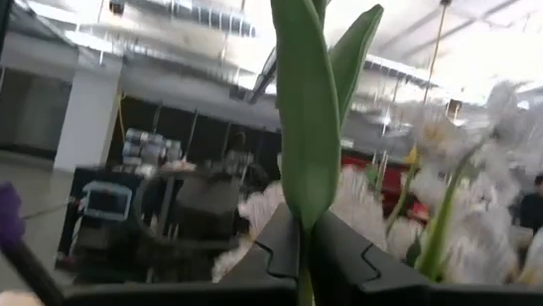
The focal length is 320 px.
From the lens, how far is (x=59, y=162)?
4.521 meters

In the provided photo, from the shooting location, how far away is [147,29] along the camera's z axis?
13.146 ft

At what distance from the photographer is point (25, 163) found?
4574 millimetres

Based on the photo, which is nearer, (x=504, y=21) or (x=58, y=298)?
(x=58, y=298)

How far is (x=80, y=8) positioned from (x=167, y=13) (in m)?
1.033

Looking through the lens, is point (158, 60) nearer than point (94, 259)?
No

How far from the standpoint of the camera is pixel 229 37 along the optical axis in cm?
386.1

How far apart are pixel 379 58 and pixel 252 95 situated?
1732 millimetres

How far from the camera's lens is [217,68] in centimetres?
447.5

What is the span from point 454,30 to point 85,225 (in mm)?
3822

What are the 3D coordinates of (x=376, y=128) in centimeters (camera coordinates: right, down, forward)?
(142.0, -32.8, 431.4)

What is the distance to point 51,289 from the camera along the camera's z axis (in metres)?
0.427

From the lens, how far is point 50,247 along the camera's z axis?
2674mm

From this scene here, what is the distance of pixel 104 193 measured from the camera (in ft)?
7.437

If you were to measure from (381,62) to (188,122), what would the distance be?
8.550ft

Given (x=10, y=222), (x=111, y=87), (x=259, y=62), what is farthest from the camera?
(x=111, y=87)

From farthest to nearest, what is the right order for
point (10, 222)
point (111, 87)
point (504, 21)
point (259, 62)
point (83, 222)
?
point (111, 87) → point (259, 62) → point (504, 21) → point (83, 222) → point (10, 222)

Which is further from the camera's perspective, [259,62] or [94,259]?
[259,62]

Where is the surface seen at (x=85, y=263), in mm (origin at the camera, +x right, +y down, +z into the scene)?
(-1373, 818, 2323)

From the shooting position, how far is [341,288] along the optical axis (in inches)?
2.52

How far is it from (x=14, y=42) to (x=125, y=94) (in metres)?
1.601

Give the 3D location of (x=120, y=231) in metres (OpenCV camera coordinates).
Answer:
(-1.124, 0.587, 2.353)

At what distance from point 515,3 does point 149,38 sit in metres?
3.977
